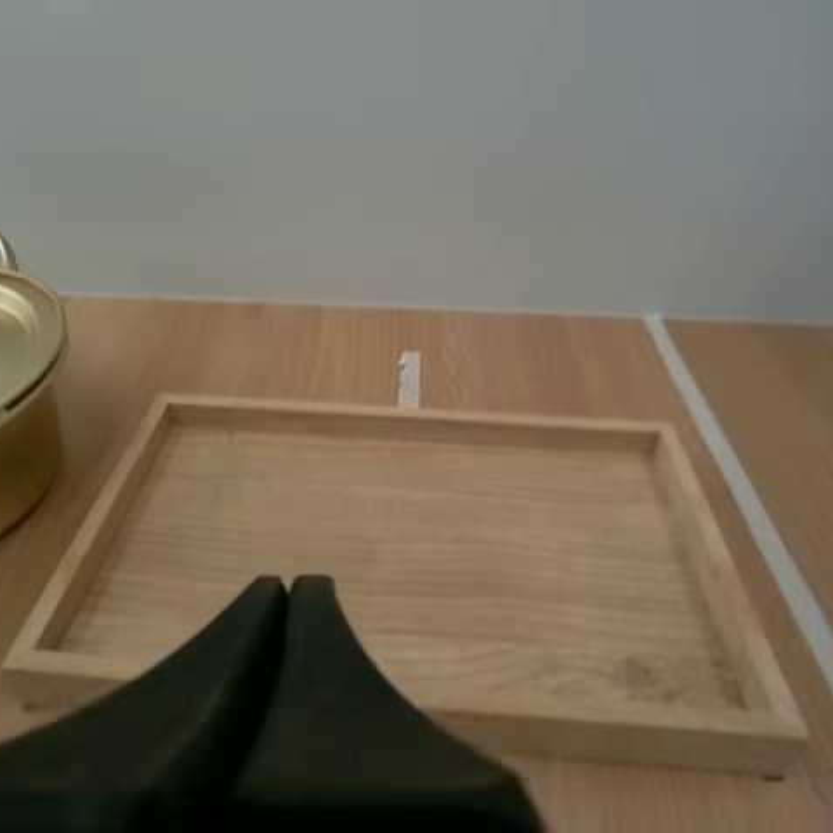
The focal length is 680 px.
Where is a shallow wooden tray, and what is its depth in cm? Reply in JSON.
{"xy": [406, 419], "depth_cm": 33.6}
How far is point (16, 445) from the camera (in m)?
0.283
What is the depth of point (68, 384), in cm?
40.0
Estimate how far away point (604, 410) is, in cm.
37.9
